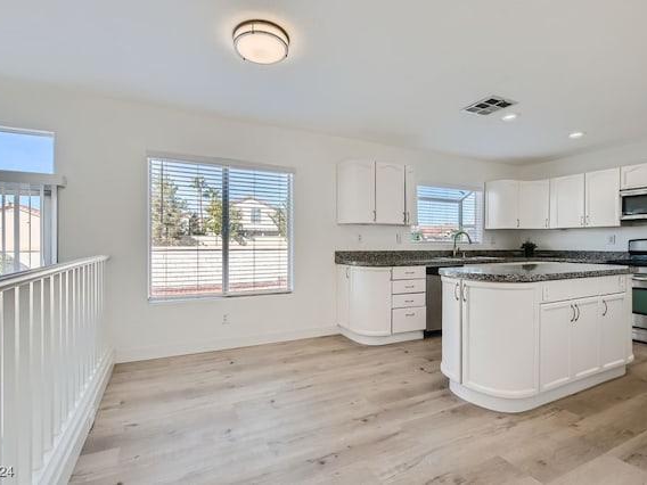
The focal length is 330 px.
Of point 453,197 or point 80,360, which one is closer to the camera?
point 80,360

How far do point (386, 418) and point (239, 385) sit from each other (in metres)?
1.15

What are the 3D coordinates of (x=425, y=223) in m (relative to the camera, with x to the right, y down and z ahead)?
(1.46, -0.27, 4.83)

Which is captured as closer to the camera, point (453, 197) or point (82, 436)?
point (82, 436)

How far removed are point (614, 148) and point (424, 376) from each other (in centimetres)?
420

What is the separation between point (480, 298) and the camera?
229 centimetres

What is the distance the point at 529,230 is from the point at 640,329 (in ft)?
6.92

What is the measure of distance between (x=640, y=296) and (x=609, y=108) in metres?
2.17

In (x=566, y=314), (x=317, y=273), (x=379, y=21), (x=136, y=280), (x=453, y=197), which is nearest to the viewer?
(x=379, y=21)

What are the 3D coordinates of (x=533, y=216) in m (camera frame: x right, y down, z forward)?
(3.16, -0.39, 5.11)

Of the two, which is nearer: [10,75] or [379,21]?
[379,21]

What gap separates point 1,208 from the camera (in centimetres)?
239

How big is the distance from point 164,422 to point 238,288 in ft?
5.36

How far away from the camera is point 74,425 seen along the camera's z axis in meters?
1.66

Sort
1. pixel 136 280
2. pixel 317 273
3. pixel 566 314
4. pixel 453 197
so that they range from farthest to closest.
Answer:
pixel 453 197, pixel 317 273, pixel 136 280, pixel 566 314

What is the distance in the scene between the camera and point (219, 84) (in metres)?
2.68

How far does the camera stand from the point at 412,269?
3.82m

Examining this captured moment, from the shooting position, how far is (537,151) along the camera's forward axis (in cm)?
475

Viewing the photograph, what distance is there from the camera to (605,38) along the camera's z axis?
2111 millimetres

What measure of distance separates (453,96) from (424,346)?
8.21ft

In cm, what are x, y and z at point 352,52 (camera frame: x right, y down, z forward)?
(19, -128, 225)

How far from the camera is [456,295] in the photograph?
8.04ft

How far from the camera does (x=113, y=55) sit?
7.33 ft
